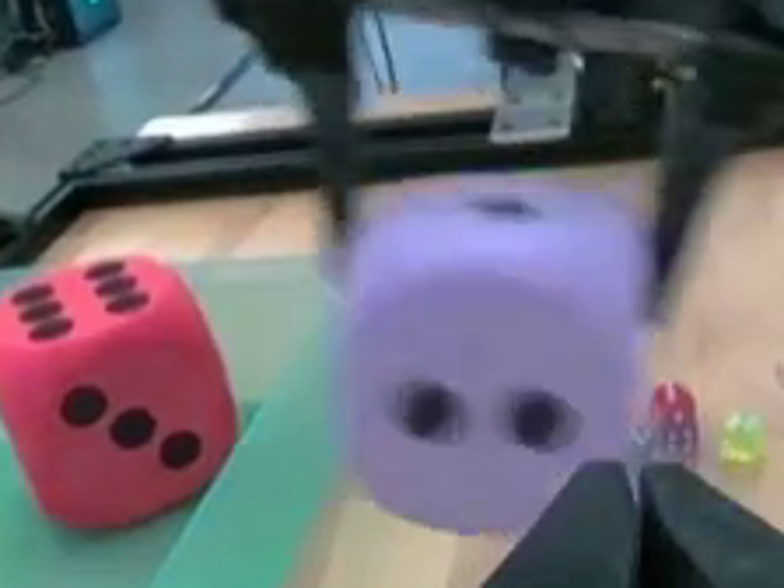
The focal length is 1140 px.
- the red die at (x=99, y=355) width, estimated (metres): 0.079
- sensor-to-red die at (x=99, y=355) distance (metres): 0.405
